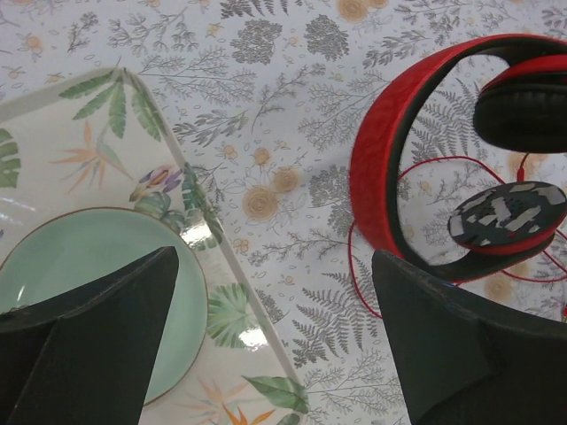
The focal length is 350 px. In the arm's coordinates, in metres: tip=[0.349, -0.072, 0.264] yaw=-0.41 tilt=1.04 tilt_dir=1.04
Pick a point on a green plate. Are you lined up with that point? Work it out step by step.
Green plate: at (87, 243)
Spot straight below the gripper: (232, 264)
Error right in the image ≈ -0.145 m
Error up in the image ≈ 0.019 m
Image right, in the arm's axes = (cos(yaw), sin(yaw)) = (cos(-0.41), sin(-0.41)) = (0.917, -0.399)
Image up, in the arm's axes = (-sin(yaw), cos(yaw)) = (0.399, 0.917)
Move = error right * image right + error up * image up = -0.145 * (0.917, -0.399) + 0.019 * (0.399, 0.917) = (-0.125, 0.075) m
New position = tip + move = (0.349, -0.072) + (-0.125, 0.075) = (0.224, 0.003) m
Length of the move = sqrt((-0.125)^2 + 0.075^2) = 0.146 m
Lined up (within 0.02 m)? 0.146 >= 0.02, so no
